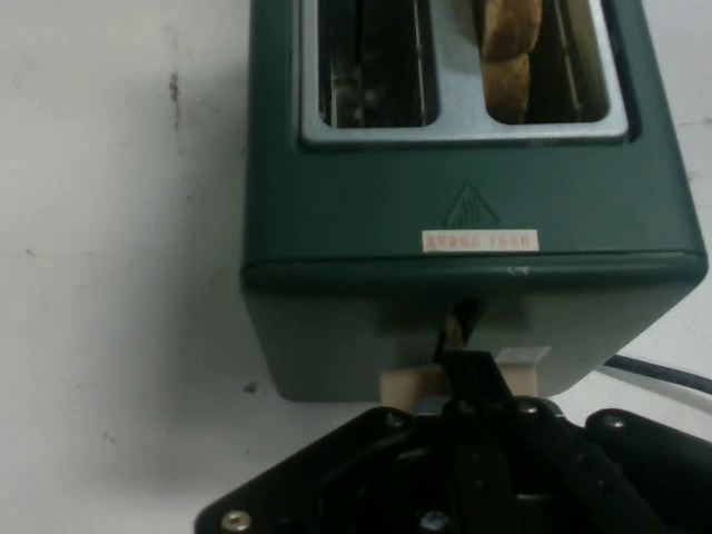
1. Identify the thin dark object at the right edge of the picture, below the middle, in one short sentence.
It is a black cable.
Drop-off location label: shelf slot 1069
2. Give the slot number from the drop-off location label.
Slot 1069
3. What distance is the spot located at (506, 56) from the camera at? Use m. Just the number.
0.198
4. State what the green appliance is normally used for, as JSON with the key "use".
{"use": "toasting bread"}
5. Tell me how far into the scene the toaster located at (445, 223) sits, measured from the camera. Use m. Just the number.
0.177
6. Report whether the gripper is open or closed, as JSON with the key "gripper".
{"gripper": "closed"}
